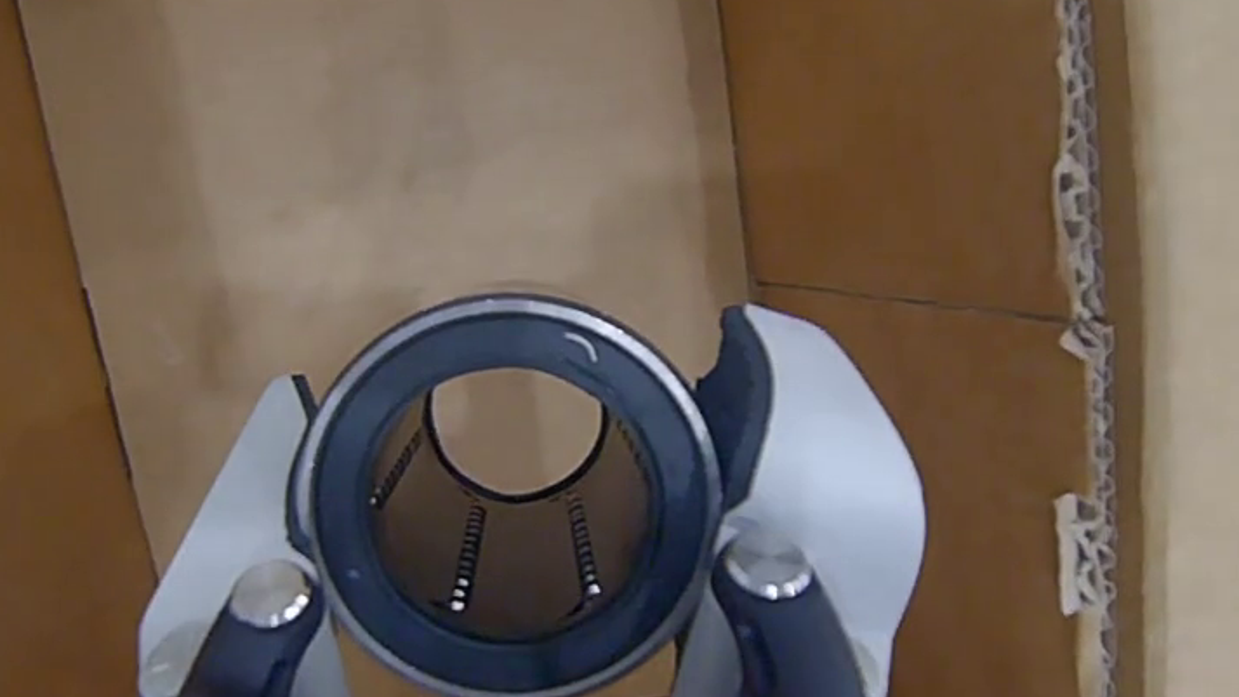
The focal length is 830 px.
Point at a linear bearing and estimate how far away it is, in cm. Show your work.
Pixel: (337, 506)
Edges: (362, 351), (660, 648)
Apparent size = sqrt((660 - 362)^2 + (648 - 351)^2) = 421 px
True size ≈ 4.9 cm
Depth = focal length * true size / apparent size = 830 * 4.9 / 421 = 9.7 cm
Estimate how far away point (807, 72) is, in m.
0.212
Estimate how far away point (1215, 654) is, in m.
0.133
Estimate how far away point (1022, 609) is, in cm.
16.1
